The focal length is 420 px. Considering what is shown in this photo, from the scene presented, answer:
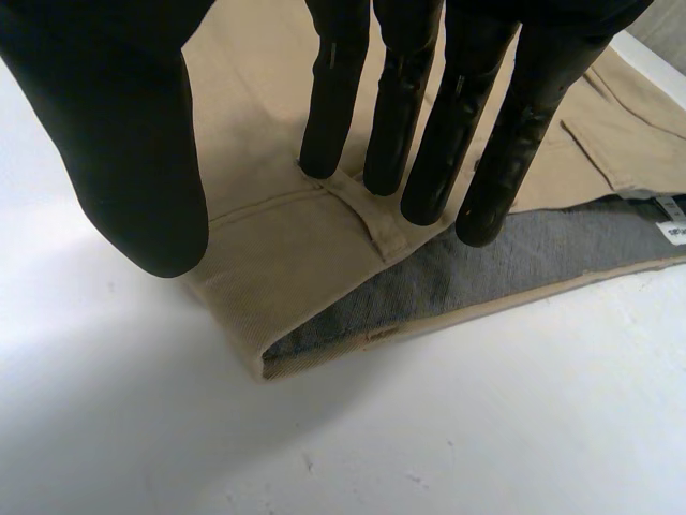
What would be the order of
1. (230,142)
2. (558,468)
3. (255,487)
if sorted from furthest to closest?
(230,142), (558,468), (255,487)

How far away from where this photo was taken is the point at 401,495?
120mm

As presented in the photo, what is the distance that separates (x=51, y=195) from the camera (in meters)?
0.14

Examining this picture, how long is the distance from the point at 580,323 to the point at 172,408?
159 millimetres

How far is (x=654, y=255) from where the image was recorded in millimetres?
220

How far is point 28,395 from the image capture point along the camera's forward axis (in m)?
0.11

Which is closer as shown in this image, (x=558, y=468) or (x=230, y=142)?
(x=558, y=468)

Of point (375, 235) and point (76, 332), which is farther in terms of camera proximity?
point (375, 235)

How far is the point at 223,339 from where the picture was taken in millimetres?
129

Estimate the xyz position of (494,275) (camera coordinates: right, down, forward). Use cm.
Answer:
(6.2, 0.8, 16.7)

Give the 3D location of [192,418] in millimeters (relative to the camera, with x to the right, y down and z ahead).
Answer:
(-40, 45, 116)

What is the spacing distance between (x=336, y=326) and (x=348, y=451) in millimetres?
37

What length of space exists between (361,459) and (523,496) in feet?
0.17

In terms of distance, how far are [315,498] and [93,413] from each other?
0.209 ft

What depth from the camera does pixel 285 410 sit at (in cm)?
12.3

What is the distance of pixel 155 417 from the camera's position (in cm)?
11.4

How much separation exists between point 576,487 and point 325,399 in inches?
3.42

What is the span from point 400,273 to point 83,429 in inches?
4.20

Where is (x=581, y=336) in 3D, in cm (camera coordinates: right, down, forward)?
(9.9, 3.4, 17.2)

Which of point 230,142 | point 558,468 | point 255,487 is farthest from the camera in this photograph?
point 230,142

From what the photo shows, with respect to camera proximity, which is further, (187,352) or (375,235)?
(375,235)

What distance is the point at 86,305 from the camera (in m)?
0.12

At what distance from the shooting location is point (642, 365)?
0.580 ft
